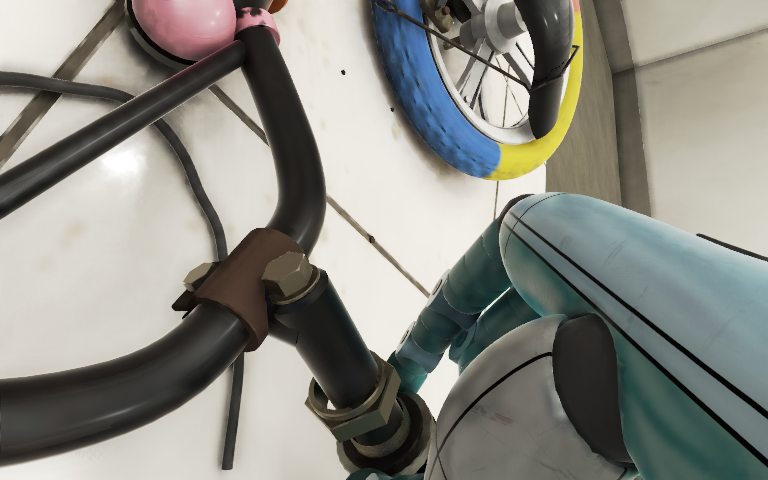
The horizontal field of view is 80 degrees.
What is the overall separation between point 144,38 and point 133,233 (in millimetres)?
79

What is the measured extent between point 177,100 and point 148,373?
101 millimetres

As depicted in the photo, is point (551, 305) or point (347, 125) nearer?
point (551, 305)

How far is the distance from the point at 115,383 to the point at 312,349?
0.180 ft

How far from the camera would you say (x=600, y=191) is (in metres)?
1.289

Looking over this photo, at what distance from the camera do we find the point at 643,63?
198.3 centimetres

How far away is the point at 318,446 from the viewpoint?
0.259 metres

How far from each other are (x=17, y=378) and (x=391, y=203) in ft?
0.901

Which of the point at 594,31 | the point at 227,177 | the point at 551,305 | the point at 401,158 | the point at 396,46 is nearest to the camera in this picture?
the point at 551,305

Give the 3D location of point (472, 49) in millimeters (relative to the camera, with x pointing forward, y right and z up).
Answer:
(460, 88, 190)

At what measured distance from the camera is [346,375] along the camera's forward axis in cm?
15.5

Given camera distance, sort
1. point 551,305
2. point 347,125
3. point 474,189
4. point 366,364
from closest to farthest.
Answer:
point 551,305 < point 366,364 < point 347,125 < point 474,189

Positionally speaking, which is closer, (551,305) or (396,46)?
(551,305)

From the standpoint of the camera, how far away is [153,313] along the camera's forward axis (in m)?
0.191

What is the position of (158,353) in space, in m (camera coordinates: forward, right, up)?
(0.121, -0.059, -0.030)

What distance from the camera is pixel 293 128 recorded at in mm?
187

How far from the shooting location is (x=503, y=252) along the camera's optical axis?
128mm

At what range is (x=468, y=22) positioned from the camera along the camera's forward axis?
17.62 inches

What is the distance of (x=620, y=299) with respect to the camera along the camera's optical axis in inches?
3.15

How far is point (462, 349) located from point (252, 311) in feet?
0.274

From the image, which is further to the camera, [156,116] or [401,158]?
[401,158]

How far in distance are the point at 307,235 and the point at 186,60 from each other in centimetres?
9.7

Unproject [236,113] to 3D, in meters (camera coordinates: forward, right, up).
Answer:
(0.243, -0.078, 0.067)
